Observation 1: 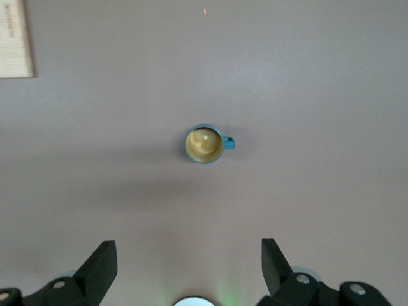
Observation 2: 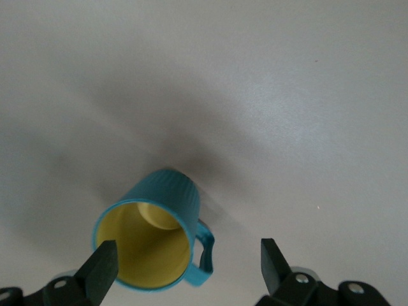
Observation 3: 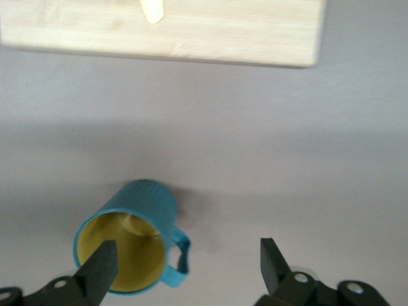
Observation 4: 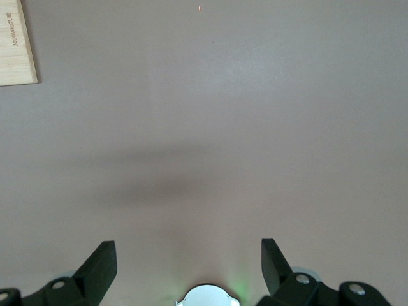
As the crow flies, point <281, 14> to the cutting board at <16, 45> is 63.8 cm.
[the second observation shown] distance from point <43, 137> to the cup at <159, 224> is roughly 16.5 cm
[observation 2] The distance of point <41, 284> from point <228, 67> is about 35.8 cm.
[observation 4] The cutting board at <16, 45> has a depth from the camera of 59.2 cm.
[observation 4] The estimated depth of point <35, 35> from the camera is 59.3 cm.
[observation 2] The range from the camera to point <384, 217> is 26.5 cm.
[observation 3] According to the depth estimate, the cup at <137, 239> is 28.8 cm from the camera.
